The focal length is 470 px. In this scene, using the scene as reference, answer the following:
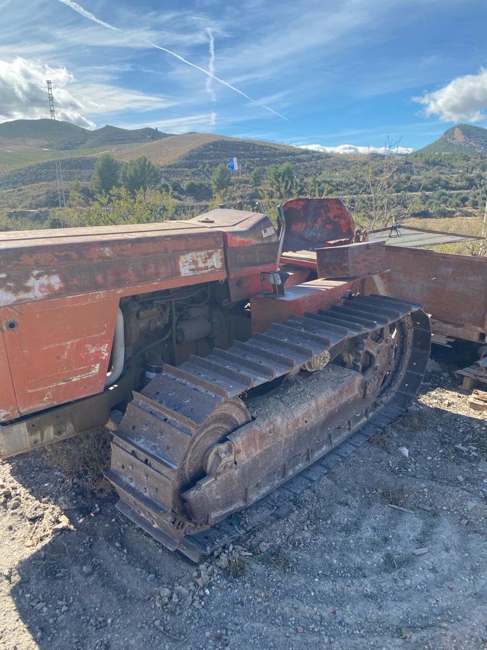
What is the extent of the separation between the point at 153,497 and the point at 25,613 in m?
0.94

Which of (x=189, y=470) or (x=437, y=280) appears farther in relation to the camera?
(x=437, y=280)

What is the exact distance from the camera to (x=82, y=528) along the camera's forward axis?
3.39 meters

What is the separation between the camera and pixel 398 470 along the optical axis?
13.7 feet

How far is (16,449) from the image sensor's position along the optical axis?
287 cm

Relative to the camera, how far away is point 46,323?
2.68 m

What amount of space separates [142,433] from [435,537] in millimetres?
2193

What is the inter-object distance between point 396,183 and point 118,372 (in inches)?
1294

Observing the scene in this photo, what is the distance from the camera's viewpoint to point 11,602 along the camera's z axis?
9.21 ft

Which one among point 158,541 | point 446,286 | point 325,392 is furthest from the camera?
point 446,286

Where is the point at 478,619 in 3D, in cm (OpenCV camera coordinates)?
(133, 166, 266)

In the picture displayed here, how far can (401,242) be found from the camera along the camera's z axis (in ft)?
27.7

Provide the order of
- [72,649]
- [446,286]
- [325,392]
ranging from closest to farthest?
[72,649] → [325,392] → [446,286]

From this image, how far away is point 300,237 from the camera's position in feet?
21.5

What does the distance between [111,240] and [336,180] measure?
35311mm

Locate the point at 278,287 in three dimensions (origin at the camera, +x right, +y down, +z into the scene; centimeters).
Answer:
(31, -34, 420)

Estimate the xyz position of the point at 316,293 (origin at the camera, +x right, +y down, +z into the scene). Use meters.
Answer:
(0.68, -0.29, 4.38)

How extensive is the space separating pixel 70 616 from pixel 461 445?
12.0ft

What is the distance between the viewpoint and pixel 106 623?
8.77ft

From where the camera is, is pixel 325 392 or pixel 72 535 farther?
pixel 325 392

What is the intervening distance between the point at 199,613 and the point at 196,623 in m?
0.06

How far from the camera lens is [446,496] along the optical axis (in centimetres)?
381

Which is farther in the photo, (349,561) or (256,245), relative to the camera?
(256,245)
